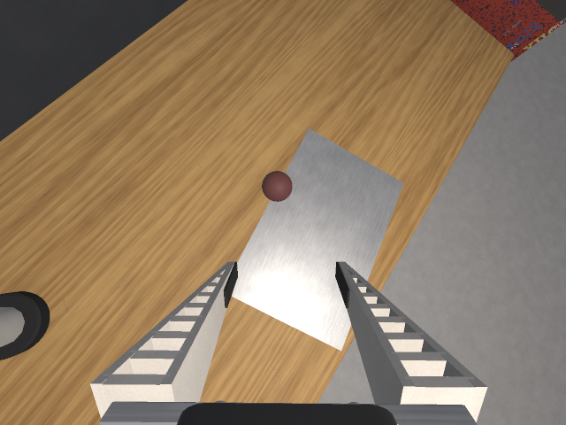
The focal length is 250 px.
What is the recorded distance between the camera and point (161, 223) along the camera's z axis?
0.436 meters

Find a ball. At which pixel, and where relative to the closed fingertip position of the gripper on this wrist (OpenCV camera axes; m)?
(277, 186), offset (-0.012, -0.081, 0.279)

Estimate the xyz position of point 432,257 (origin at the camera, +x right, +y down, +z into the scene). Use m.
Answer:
(0.807, 0.241, 1.332)

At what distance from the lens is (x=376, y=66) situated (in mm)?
603

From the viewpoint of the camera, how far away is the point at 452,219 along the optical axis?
1405mm

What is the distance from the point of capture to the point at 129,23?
57.5 centimetres

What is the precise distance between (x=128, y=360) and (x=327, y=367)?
1.480 ft

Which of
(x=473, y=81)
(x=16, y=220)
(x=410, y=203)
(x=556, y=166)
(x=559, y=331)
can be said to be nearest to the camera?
(x=16, y=220)

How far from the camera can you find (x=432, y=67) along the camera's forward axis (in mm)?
639

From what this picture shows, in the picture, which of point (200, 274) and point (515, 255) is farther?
point (515, 255)

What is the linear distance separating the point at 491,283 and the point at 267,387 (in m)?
1.520

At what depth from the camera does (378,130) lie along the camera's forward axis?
1.858 feet

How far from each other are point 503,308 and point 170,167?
5.850ft

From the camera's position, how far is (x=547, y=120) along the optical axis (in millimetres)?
1724

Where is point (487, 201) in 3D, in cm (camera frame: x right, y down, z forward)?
(122.5, -6.6, 148.0)

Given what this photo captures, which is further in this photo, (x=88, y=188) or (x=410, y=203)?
(x=410, y=203)

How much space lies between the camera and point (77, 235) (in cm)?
40.7

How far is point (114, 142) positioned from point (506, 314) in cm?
189.8
